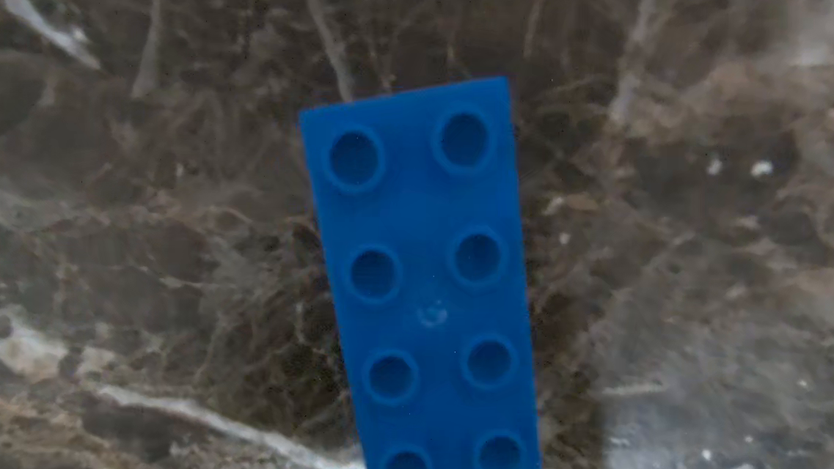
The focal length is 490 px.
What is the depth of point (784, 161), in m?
0.094
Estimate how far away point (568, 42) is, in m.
0.089
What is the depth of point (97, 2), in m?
0.086
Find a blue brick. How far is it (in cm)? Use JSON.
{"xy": [414, 174], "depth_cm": 7.7}
